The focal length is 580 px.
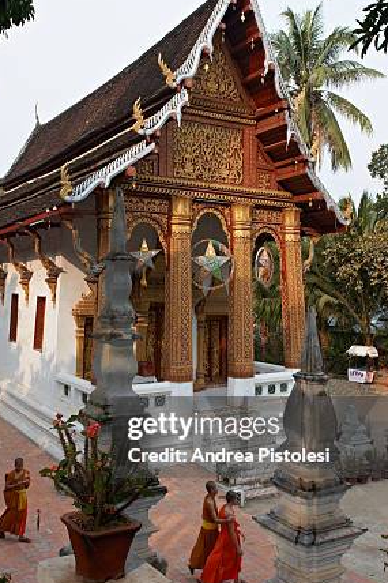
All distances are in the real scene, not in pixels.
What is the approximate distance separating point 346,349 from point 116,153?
16717mm

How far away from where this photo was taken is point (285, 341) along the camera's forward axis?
41.2 ft

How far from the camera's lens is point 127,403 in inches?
153

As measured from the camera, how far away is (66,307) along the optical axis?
37.8ft

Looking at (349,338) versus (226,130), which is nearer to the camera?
(226,130)

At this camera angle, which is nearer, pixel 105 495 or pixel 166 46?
pixel 105 495

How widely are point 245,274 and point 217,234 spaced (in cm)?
265

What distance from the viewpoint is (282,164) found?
39.7 feet

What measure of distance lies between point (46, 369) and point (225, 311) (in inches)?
175

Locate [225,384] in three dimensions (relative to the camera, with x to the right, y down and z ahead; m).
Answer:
(0.73, 2.20, 13.79)

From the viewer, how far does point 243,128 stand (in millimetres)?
11826

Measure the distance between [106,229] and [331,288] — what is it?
13631 millimetres

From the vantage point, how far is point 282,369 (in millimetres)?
12940

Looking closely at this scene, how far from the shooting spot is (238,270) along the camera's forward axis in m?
11.5

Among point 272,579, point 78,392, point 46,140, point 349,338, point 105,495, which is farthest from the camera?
point 349,338

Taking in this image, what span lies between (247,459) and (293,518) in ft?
20.0

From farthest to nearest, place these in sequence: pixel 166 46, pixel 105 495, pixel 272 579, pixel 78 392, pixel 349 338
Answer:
pixel 349 338 > pixel 166 46 > pixel 78 392 > pixel 272 579 > pixel 105 495

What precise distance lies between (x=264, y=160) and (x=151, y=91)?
268 cm

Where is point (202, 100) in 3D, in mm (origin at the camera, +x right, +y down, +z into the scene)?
(154, -3697, 11359)

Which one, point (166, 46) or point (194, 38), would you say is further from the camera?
point (166, 46)

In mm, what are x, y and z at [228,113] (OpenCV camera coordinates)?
(668, -3507, 11615)

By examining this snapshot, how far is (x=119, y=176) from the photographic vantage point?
389 inches

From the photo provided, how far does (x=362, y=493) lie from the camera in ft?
31.0
